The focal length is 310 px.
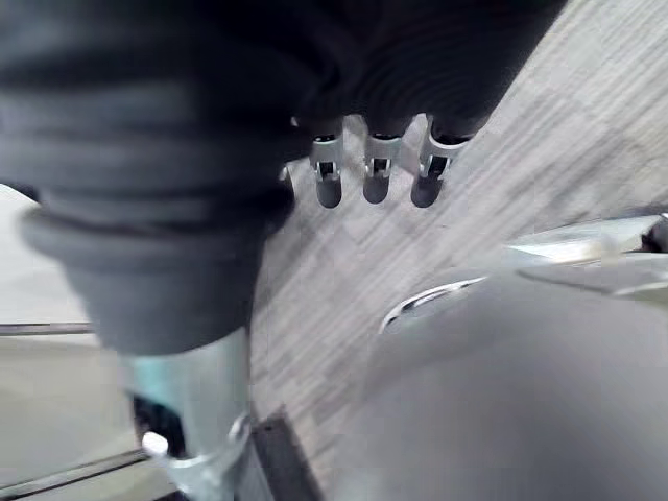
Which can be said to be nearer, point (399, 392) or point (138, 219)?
point (138, 219)

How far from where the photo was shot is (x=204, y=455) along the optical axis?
0.09 meters

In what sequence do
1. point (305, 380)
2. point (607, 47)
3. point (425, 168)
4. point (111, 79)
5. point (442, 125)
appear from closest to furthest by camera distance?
1. point (111, 79)
2. point (442, 125)
3. point (425, 168)
4. point (607, 47)
5. point (305, 380)

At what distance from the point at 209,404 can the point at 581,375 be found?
0.435ft

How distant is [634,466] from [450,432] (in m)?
0.05

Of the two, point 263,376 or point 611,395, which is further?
point 263,376

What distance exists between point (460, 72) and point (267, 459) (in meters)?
0.90

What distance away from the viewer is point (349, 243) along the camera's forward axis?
775 mm

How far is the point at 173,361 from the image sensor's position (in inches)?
3.06

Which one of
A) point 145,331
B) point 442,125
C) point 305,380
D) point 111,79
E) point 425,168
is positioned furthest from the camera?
point 305,380

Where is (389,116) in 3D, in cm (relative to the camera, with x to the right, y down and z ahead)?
(1.5, -3.5, 7.5)

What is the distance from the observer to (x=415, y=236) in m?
0.67

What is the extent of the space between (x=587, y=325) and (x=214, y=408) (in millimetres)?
153

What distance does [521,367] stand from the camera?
131mm

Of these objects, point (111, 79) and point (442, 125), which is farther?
point (442, 125)

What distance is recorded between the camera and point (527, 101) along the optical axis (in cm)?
56.2

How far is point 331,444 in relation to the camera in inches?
30.09

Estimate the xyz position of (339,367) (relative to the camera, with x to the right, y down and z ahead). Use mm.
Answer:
(36, 258, 767)

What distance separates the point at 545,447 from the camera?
0.10m

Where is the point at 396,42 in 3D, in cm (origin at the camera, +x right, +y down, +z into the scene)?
(1.3, -3.9, 5.7)

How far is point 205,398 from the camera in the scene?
8.5cm

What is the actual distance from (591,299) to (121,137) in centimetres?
19.3

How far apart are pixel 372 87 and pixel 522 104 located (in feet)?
2.15
